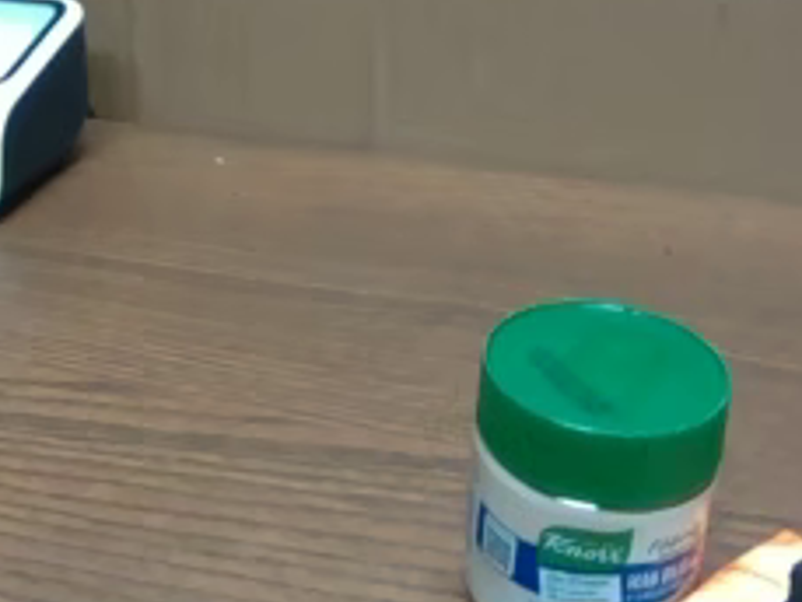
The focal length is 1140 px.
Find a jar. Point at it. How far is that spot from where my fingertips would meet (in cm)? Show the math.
Where the fingertips would meet: pixel (243, 598), depth ≈ 9.5 cm
Jar: pixel (600, 411), depth ≈ 29.1 cm
Forward = object depth - fingertip depth = 29.1 - 9.5 = 19.6 cm
Right of the fingertips ≈ 9.1 cm
Down from the fingertips ≈ 2.4 cm
Total distance = √(forward² + right² + down²) = √(19.6² + 9.1² + 2.4²) = 21.7 cm
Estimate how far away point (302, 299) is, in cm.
50.6
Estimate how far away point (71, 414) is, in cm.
43.2
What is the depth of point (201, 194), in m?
0.608
